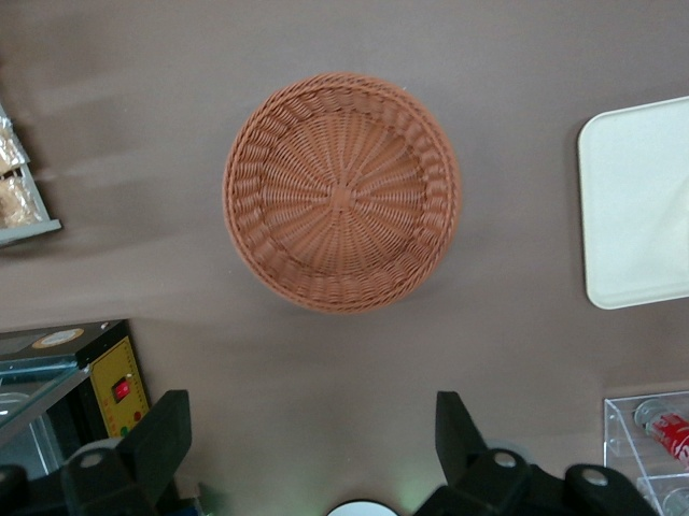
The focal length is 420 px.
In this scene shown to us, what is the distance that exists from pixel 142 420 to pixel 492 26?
56.6 cm

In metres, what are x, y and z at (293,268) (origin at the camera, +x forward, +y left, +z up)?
(0.574, 0.074, -0.006)

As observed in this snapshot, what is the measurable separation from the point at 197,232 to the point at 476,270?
1.300 ft

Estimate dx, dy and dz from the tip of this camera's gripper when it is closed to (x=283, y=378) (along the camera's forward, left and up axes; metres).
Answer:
(0.477, 0.086, -0.125)

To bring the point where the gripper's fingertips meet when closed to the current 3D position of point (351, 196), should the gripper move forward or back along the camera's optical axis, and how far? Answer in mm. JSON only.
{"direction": "forward", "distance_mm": 388}

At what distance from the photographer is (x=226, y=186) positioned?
0.513 m

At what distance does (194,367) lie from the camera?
0.642 m

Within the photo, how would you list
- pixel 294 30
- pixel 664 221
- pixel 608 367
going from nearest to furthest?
pixel 294 30 < pixel 664 221 < pixel 608 367

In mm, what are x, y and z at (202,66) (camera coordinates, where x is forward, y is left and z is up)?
(534, 186, 255)

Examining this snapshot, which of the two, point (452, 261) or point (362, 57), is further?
point (452, 261)

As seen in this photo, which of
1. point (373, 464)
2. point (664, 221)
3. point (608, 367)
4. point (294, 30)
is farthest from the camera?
point (373, 464)

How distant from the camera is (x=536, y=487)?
0.328 feet

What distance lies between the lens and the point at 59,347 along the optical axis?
1.738 ft

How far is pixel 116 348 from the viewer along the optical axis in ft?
1.912

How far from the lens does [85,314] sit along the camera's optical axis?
24.69 inches

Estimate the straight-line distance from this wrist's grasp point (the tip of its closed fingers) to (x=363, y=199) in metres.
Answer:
0.413

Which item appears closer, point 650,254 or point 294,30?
point 294,30

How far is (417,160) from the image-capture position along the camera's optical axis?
53.6 centimetres

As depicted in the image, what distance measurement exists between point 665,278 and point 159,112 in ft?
2.381

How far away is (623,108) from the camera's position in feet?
1.726

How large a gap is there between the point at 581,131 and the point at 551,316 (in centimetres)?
25.4

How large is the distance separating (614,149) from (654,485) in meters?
0.524

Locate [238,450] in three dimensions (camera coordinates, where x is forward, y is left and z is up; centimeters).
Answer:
(67.6, 17.7, -30.5)

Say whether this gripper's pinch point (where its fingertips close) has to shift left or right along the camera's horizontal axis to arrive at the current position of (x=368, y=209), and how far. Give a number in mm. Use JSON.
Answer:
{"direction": "right", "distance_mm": 40}

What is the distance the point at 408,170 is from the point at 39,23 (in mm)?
506

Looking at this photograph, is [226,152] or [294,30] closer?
[294,30]

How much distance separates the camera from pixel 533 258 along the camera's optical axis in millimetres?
578
